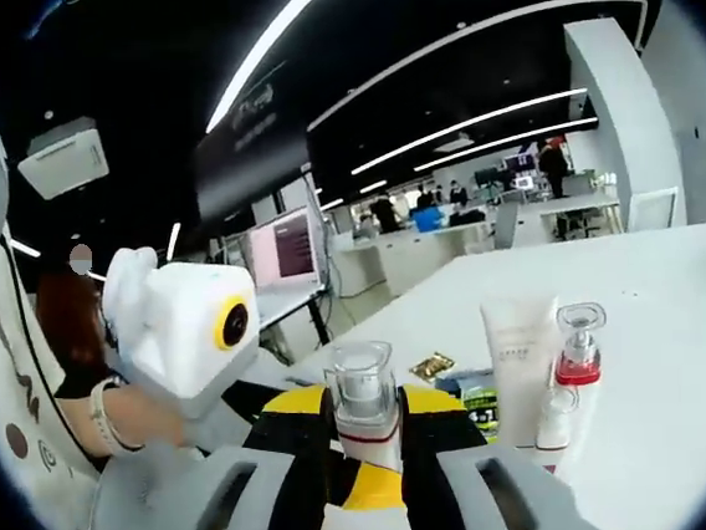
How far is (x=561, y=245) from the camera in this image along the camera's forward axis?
2.605ft

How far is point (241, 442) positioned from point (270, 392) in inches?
1.75

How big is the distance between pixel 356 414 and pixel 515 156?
16.974 ft

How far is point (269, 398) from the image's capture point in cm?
14.2

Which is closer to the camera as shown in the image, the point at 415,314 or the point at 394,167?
the point at 415,314

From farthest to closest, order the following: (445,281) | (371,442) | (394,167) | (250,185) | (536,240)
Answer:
(394,167) > (536,240) > (445,281) > (250,185) > (371,442)

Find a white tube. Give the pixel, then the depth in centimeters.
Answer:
(518, 368), 15.8 centimeters

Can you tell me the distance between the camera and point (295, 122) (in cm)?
58.0

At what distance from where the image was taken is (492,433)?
0.738 feet

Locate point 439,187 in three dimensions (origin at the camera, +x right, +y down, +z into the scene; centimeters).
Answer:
(171.6, -156.7, 492.0)

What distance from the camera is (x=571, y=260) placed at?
0.623 metres

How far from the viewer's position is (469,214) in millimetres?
2503

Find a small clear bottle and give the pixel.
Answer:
(551, 426)

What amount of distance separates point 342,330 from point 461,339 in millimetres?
2301

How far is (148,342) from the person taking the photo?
0.091m

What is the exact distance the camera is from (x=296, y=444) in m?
0.063

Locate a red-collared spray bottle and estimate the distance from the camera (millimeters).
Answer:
(577, 356), 124 millimeters

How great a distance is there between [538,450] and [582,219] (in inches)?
143.48

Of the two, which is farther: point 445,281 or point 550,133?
point 550,133

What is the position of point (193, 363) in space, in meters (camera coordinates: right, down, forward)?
(-0.071, 0.043, 0.095)
